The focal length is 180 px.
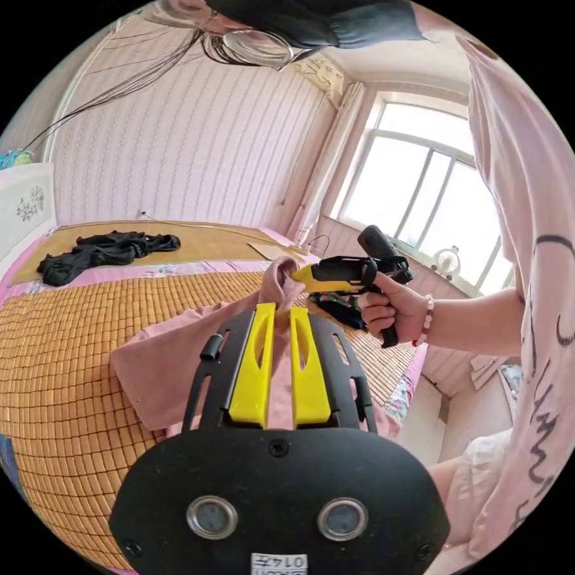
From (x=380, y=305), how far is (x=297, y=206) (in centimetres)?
237.1

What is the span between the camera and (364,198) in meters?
2.05

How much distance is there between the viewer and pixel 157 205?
4.213 ft

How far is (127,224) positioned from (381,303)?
168.4cm

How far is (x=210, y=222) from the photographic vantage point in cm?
167.1

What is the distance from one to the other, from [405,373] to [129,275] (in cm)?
120.7

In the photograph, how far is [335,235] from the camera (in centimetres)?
216.2

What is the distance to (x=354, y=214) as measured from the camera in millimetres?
2157

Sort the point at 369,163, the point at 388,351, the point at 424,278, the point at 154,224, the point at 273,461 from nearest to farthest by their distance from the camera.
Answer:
1. the point at 273,461
2. the point at 388,351
3. the point at 154,224
4. the point at 424,278
5. the point at 369,163

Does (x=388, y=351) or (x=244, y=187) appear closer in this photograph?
(x=388, y=351)

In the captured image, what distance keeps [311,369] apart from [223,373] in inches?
1.53

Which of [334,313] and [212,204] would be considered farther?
[212,204]

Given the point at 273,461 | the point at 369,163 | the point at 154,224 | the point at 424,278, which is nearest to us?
the point at 273,461

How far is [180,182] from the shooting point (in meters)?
1.32

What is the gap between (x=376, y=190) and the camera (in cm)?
193.0

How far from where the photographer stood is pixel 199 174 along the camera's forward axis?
1386 mm

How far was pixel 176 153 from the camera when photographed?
1148 millimetres

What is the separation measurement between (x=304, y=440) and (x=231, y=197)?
2.03 meters

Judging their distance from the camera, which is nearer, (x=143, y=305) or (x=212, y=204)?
(x=143, y=305)

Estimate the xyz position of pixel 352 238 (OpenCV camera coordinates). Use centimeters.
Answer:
(74.3, -57.3, 202.4)

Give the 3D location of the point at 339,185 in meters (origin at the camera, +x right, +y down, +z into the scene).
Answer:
(0.633, -1.265, 2.050)

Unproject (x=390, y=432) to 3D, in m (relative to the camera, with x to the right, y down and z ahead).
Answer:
(0.297, 0.400, 0.370)

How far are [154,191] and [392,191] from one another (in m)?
2.41
